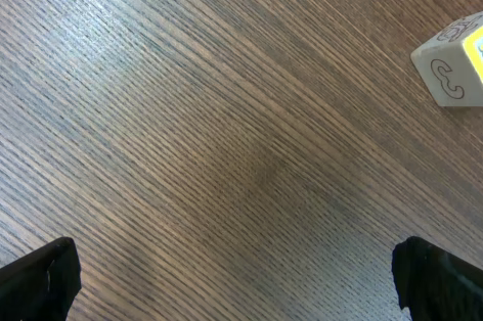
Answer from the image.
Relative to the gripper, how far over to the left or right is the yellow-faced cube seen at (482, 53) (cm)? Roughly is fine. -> 9 cm right
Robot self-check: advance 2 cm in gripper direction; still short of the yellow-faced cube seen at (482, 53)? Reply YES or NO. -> YES
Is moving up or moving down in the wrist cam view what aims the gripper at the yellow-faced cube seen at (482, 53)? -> up
